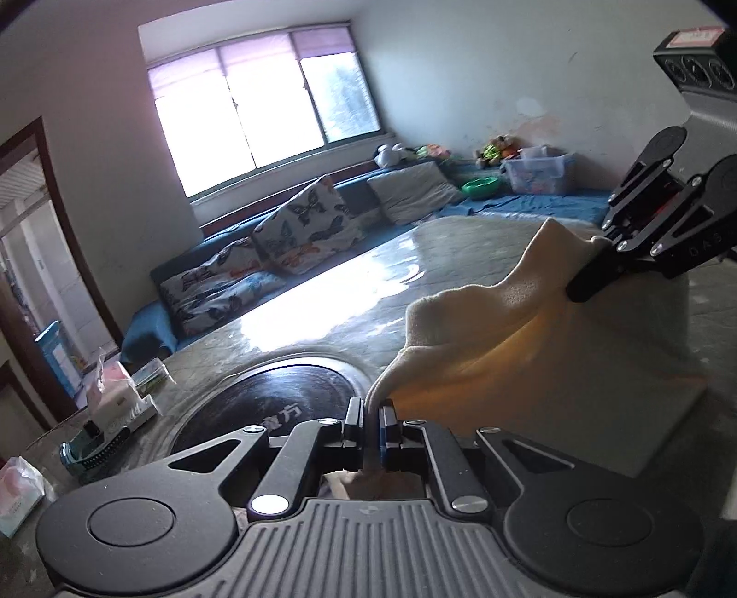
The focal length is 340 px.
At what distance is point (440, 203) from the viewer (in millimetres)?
2159

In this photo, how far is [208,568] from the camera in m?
0.040

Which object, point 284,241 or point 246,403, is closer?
point 246,403

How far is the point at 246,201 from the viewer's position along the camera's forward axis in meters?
2.472

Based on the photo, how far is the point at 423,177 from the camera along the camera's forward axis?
2248 millimetres

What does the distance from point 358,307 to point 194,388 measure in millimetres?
252

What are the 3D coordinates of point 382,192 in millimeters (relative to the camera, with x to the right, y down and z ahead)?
(97, -909, 2204)

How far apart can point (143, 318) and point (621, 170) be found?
2.716 metres

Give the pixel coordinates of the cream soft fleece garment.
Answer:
(498, 322)

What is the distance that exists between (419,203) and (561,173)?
97.5 centimetres

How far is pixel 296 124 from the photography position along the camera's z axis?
2.597 metres

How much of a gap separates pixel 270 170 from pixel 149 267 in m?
1.318

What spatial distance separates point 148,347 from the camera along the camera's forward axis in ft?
3.708

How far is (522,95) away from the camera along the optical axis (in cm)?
169.6

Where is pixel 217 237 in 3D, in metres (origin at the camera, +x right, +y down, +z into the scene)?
(-0.900, -0.523, 1.841)

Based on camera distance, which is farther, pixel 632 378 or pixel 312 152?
pixel 312 152

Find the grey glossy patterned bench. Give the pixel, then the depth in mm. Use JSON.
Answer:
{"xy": [323, 295], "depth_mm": 549}

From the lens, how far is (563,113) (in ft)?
5.073

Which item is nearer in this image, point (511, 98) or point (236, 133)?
point (511, 98)
